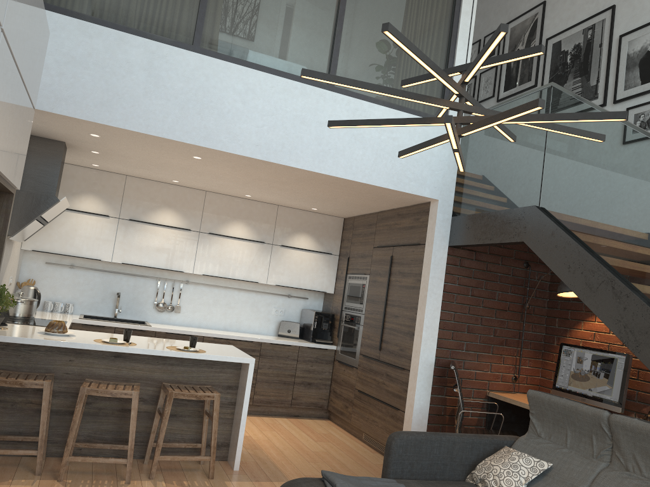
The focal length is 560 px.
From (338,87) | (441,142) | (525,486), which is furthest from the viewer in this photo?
(338,87)

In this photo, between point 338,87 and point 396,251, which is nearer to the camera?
point 338,87

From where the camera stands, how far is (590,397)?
4.62 m

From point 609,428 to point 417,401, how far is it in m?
1.97

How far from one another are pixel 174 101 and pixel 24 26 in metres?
2.14

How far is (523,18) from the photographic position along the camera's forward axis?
256 inches

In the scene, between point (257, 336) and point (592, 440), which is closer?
point (592, 440)

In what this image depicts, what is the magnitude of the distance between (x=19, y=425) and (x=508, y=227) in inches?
152

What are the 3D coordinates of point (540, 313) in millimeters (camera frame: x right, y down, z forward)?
(2082, 678, 5439)

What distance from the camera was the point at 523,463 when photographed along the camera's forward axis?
3297mm

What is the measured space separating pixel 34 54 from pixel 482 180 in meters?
3.57

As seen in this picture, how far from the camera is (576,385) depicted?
15.7 ft

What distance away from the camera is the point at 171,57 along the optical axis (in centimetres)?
422

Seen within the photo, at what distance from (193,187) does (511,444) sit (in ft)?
13.8

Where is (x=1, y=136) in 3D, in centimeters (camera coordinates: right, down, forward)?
(-116, -39, 203)

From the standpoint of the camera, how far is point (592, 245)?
364 cm

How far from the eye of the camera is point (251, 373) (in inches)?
172

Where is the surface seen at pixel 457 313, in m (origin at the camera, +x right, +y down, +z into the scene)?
(1.20, 0.64, 5.10)

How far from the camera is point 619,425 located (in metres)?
3.03

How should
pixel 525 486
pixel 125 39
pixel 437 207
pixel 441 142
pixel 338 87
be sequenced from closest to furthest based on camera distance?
1. pixel 441 142
2. pixel 525 486
3. pixel 125 39
4. pixel 338 87
5. pixel 437 207

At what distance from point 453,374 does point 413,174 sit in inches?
71.8

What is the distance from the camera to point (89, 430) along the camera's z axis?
412 cm
